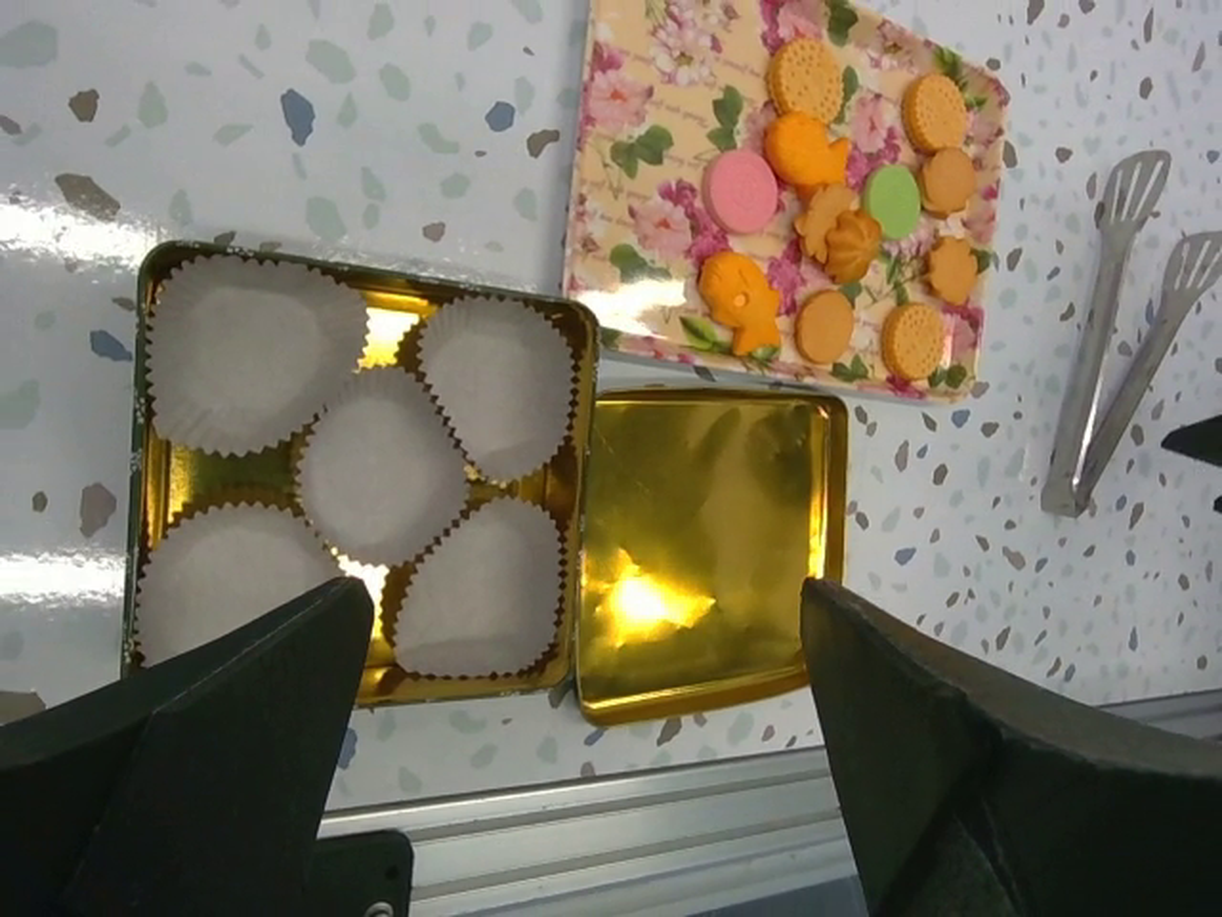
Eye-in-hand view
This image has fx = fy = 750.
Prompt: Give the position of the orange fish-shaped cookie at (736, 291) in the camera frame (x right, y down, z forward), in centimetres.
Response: (5.9, -9.1, 39.0)

